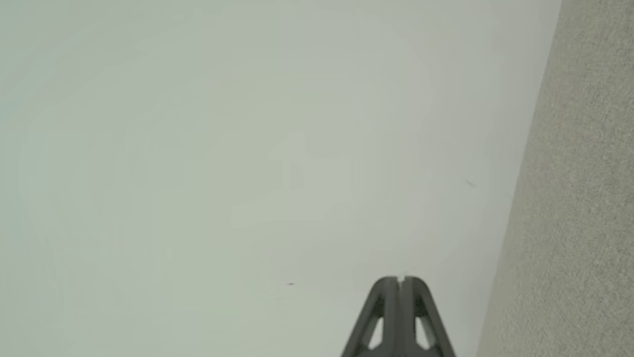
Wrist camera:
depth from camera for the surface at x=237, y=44 Close to 53.4 centimetres.
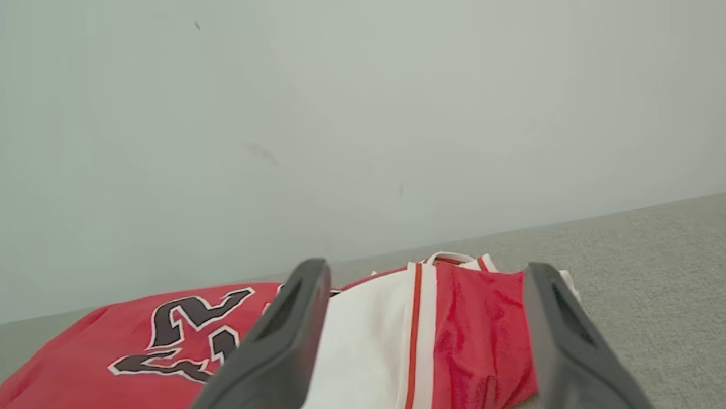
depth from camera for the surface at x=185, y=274 Close to 71.8 centimetres.
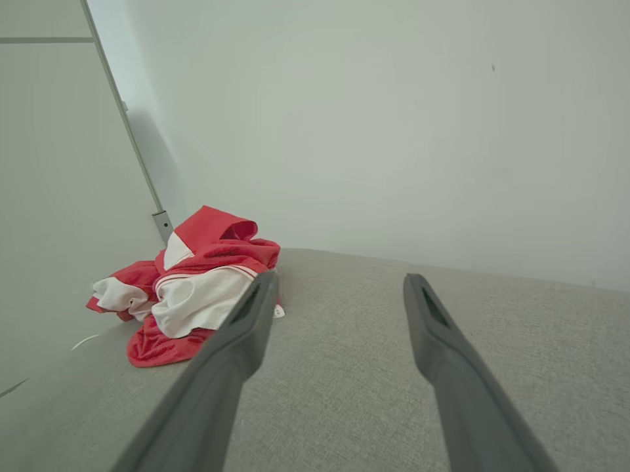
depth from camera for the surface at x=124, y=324 Close to 44.3 centimetres.
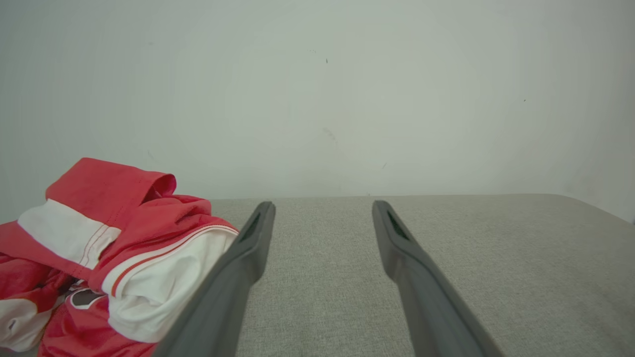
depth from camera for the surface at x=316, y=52 Close to 50.9 centimetres.
